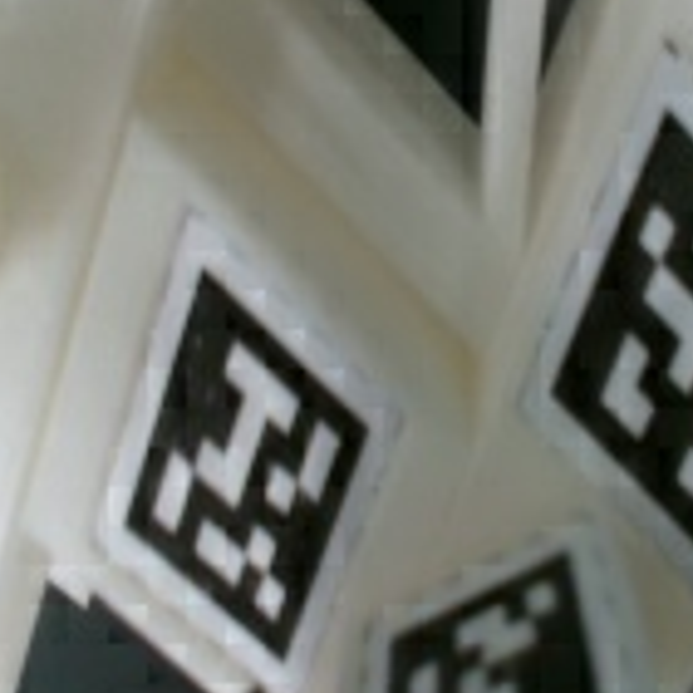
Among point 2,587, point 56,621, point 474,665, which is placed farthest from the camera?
point 56,621

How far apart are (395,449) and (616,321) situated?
2.5cm

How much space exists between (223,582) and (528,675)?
1.48 inches

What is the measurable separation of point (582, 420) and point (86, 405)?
2.09 inches

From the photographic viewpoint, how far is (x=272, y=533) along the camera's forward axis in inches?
3.46

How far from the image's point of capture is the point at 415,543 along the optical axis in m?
0.086

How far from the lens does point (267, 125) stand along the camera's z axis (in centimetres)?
8.6

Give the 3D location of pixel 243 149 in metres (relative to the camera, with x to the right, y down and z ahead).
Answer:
(-0.011, -0.012, 0.084)

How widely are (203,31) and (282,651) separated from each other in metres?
0.040

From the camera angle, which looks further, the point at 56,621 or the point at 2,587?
the point at 56,621

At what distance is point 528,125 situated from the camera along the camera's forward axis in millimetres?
84

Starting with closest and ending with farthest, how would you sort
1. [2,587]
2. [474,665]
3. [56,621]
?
[474,665]
[2,587]
[56,621]

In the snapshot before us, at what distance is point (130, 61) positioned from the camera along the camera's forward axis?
7.8 centimetres

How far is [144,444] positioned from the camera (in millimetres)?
87

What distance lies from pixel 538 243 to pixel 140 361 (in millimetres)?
43

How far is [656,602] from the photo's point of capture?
0.084m

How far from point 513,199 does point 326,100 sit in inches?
0.85

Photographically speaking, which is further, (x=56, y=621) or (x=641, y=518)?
(x=56, y=621)

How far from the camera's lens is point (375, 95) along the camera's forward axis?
3.39 inches

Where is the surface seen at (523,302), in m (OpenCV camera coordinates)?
(0.019, -0.003, 0.082)

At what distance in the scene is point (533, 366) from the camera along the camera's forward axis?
0.080 meters

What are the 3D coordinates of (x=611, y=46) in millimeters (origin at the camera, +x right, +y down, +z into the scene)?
(27, -17, 78)

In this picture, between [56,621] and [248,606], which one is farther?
[56,621]
